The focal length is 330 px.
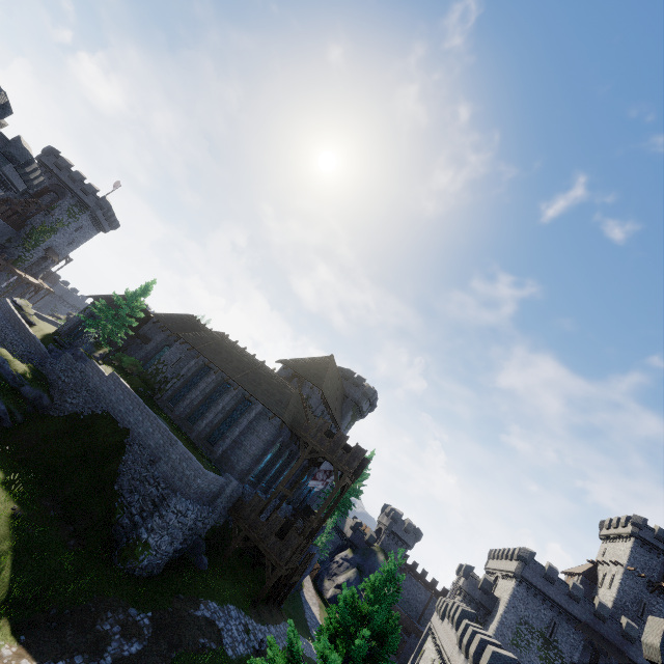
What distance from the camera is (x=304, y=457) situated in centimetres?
2806

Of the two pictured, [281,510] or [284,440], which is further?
[281,510]

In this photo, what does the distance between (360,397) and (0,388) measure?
4102 cm

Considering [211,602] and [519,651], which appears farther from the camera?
[519,651]

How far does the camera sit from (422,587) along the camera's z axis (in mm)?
58281

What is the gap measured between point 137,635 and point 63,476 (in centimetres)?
1111

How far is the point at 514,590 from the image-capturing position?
4503 cm

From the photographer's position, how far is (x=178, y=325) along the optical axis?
40719 millimetres

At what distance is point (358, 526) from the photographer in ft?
200

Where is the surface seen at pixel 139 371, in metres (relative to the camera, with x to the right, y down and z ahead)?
(-21.58, 4.48, 37.22)

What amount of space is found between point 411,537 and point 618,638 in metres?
28.8

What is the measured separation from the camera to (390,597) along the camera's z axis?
10.1 meters

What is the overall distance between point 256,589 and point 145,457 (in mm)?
13542

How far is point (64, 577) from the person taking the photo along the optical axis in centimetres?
1617

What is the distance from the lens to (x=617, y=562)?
161ft

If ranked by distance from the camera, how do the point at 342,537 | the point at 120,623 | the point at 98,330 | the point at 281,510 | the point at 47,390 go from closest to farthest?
the point at 120,623
the point at 47,390
the point at 98,330
the point at 281,510
the point at 342,537

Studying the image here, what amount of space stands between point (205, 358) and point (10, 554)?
19306mm

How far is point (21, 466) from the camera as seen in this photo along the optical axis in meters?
20.9

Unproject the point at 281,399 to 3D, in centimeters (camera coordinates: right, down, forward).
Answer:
(-449, 607, 2966)

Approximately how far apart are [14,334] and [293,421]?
94.6 ft

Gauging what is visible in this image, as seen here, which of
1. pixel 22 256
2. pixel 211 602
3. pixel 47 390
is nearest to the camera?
pixel 211 602

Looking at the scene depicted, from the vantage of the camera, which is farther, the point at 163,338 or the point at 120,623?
the point at 163,338

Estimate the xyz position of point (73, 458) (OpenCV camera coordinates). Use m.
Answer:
(-17.68, 8.61, 22.67)
